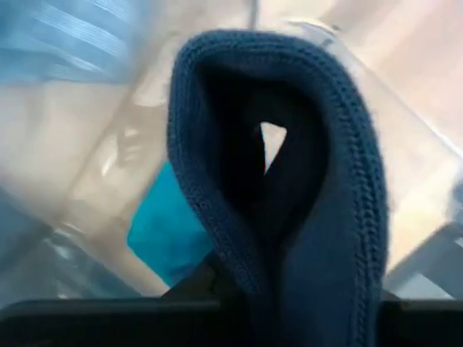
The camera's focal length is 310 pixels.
Where would you grab the cloth seen at (309, 297), its left or right side, to pull it in toward the middle of the image?
Left
If this photo were rotated 90 degrees clockwise, would the light blue denim garment seen at (99, 41) end up nearer the bottom or top?
Top
